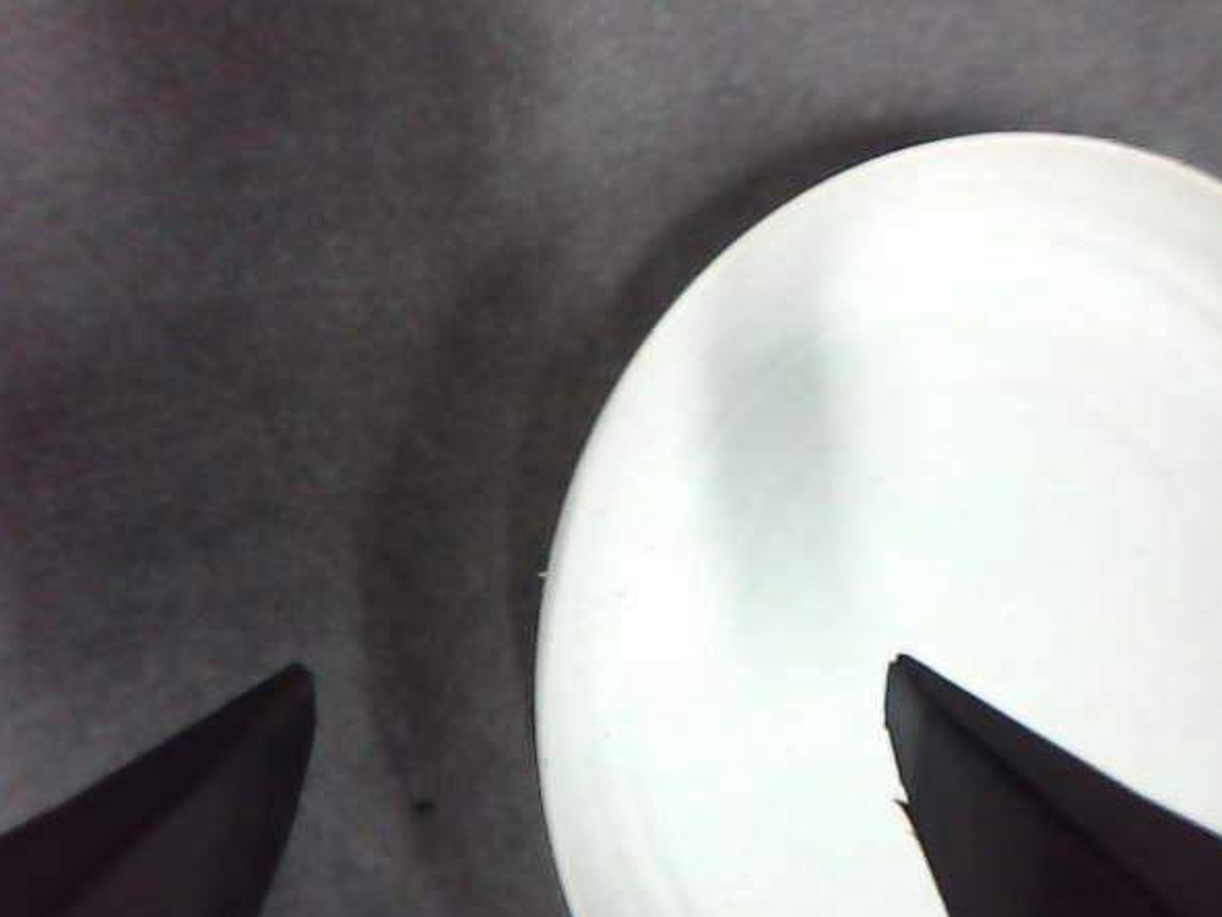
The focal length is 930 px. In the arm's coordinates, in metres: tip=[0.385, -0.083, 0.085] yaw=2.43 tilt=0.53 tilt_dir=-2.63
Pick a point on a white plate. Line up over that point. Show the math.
White plate: pixel (934, 424)
Going straight down, the gripper lands at: (568, 665)
Gap right in the picture ~ 0.081 m
Gap up in the picture ~ 0.047 m
Picture right, in the arm's axes = (cos(yaw), sin(yaw)) = (cos(2.43), sin(2.43)) = (-0.757, 0.653)
Picture up, in the arm's axes = (-sin(yaw), cos(yaw)) = (-0.653, -0.757)
Move = gap right * picture right + gap up * picture up = 0.081 * (-0.757, 0.653) + 0.047 * (-0.653, -0.757) = (-0.092, 0.017) m
Goal = tip + move = (0.385, -0.083) + (-0.092, 0.017) = (0.293, -0.066) m
Length of the move = sqrt((-0.092)**2 + 0.017**2) = 0.094 m
Lined up before moving (within 0.02 m)? 0.094 >= 0.02, so no
